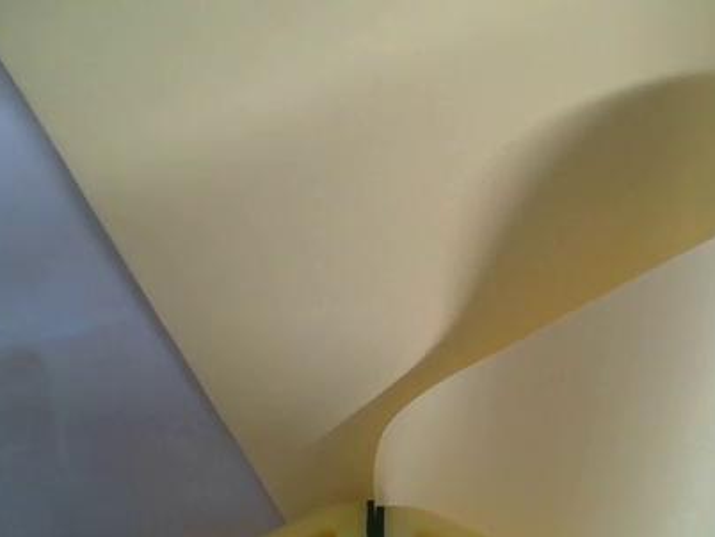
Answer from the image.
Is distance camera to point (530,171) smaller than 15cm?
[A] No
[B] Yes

[B] Yes

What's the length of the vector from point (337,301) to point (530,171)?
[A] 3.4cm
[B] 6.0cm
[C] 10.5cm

[A] 3.4cm

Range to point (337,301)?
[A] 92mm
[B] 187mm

[A] 92mm

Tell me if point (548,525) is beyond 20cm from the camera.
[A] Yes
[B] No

[B] No

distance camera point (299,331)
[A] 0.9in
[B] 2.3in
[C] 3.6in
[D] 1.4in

[C] 3.6in

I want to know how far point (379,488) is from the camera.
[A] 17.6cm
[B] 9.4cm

[B] 9.4cm

